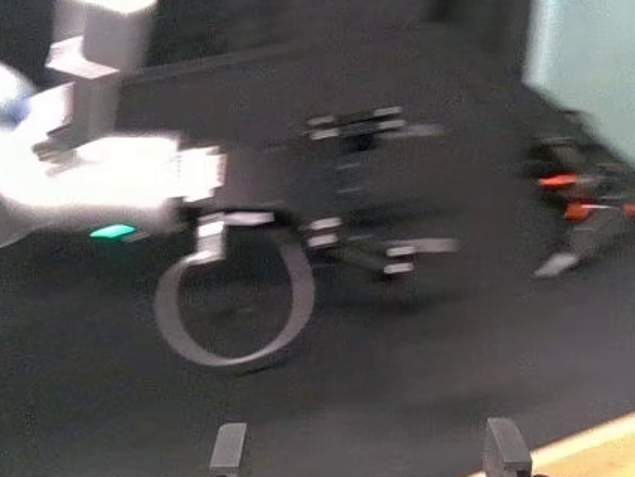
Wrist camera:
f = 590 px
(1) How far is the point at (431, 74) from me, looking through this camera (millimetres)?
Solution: 628 millimetres
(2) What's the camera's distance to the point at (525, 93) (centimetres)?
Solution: 58.9 centimetres
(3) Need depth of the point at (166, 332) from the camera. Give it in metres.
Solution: 0.398 metres
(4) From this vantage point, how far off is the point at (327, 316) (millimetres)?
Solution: 405 millimetres
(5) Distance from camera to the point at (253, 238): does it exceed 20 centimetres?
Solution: yes
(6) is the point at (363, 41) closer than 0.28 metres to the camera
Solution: no
